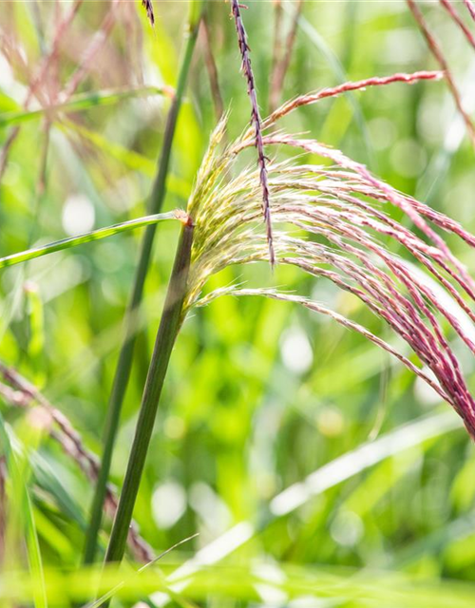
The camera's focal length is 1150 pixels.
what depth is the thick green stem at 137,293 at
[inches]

Estimated at 20 in.

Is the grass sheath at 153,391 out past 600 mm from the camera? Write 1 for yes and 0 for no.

0

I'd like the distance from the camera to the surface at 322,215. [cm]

About 39 cm from the camera.

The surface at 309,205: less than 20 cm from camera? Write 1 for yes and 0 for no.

0

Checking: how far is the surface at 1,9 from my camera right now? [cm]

It's roughly 58 cm from the lens.

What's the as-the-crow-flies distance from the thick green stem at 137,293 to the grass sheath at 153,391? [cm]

Looks like 10 cm.

